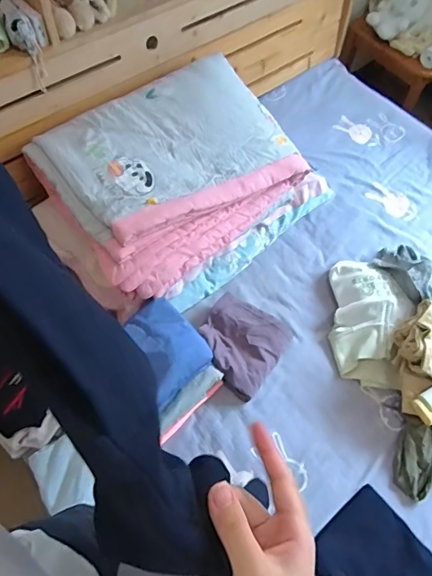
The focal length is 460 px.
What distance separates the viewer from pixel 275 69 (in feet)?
4.753

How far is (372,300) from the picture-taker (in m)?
1.068

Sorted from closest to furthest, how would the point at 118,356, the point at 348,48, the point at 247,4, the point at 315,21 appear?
the point at 118,356
the point at 247,4
the point at 315,21
the point at 348,48

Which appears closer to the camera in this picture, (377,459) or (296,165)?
(377,459)

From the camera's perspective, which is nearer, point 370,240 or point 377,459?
point 377,459

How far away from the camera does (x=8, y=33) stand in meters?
0.877

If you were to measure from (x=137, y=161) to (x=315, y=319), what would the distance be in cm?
54.9

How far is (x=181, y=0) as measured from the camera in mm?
1076

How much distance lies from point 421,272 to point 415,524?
0.555 metres

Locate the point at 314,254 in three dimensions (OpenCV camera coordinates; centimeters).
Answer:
(26.6, -9.2, 123.4)

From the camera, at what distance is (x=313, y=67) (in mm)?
1543

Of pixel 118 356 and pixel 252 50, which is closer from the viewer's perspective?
pixel 118 356

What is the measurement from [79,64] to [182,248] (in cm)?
46.3

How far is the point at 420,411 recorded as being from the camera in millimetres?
935

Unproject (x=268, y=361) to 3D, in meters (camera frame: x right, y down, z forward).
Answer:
(0.119, 0.165, 1.029)

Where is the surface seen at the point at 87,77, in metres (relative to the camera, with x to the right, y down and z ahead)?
(-0.288, -0.472, 1.020)

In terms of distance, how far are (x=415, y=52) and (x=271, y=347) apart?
1.366 meters

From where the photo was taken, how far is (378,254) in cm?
122.1

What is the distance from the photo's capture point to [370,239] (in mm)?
1246

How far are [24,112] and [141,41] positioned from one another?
32.3 cm

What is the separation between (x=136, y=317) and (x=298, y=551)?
730mm

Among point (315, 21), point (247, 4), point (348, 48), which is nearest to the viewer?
point (247, 4)

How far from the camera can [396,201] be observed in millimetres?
1316
